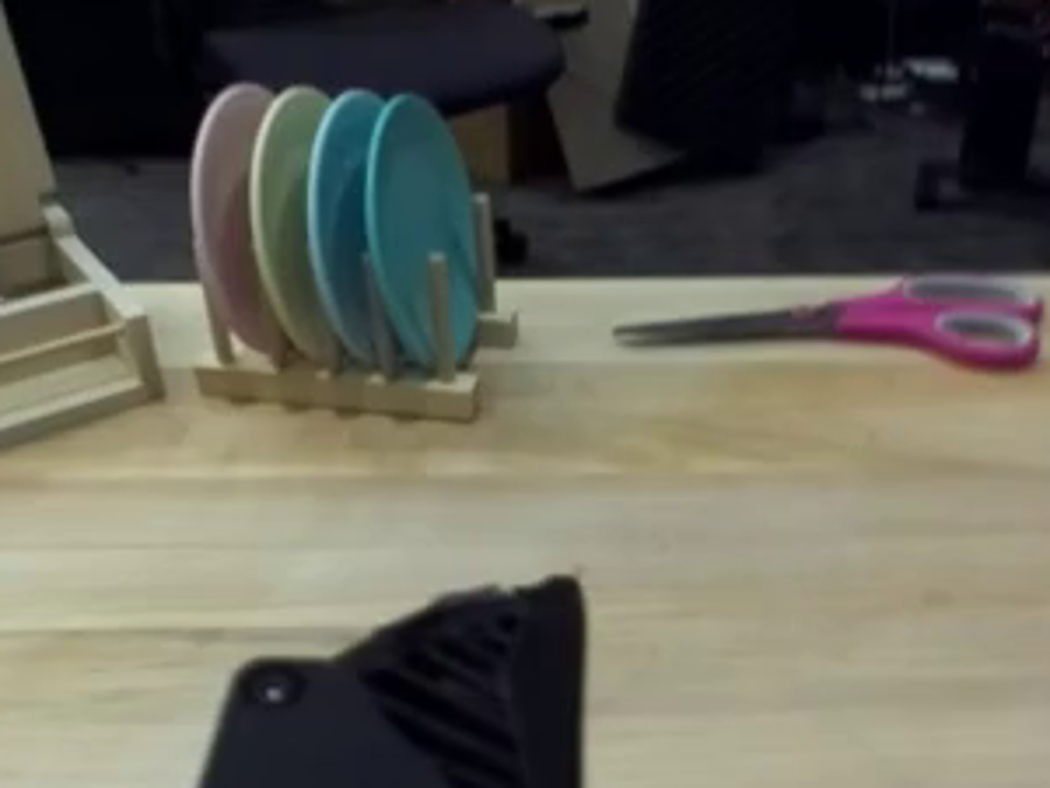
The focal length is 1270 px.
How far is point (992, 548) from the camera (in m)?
0.474
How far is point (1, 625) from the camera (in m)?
0.441
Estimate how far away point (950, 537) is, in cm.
48.0
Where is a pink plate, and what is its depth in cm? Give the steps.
Position in the image: (239, 309)
Opposite edges: (228, 89), (239, 341)
Apparent span = sqrt((239 - 228)^2 + (341 - 89)^2) = 252 px
True span: about 10.0 cm
Distance = focal length * true span / apparent span = 1270 * 10.0 / 252 = 50.4 cm
